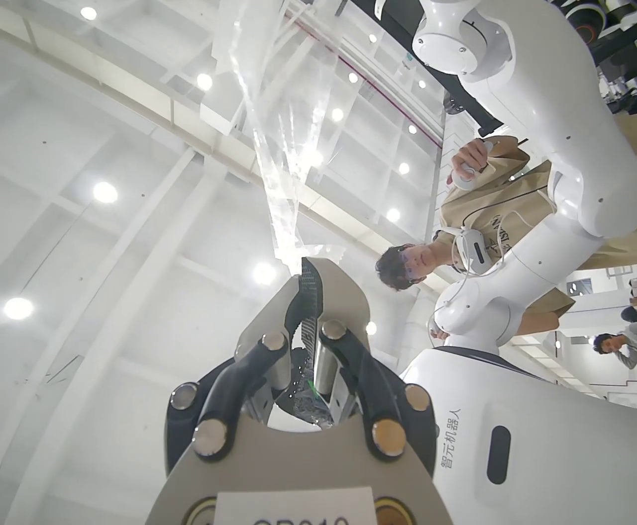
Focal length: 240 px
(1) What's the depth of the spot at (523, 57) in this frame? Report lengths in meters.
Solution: 0.203 m
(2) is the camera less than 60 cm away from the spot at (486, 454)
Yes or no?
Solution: yes
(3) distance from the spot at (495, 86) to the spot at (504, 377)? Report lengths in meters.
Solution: 0.358 m
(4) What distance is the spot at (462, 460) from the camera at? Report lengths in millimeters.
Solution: 279 mm
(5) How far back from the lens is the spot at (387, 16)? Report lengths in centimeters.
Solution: 46.2 cm
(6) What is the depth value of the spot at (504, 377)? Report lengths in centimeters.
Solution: 31.3 cm
